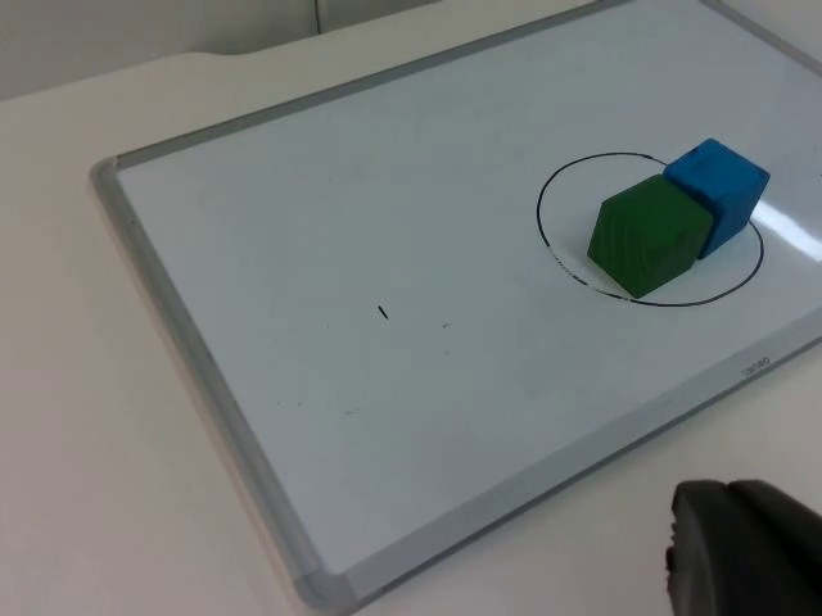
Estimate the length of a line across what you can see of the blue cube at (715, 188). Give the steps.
True size ≈ 6.5 cm
Edges: (690, 150), (742, 228)
Size in the image = √((742 - 690)² + (228 - 150)²) = 94 px
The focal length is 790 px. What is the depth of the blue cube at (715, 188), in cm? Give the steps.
Distance = focal length × true size / size in the image = 790 × 6.5 / 94 = 54.6 cm
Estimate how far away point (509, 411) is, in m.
0.46
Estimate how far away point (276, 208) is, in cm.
56.8
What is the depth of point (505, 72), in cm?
68.3
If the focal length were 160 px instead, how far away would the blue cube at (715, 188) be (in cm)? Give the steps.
Distance = focal length × true size / size in the image = 160 × 6.5 / 94 = 11.1 cm
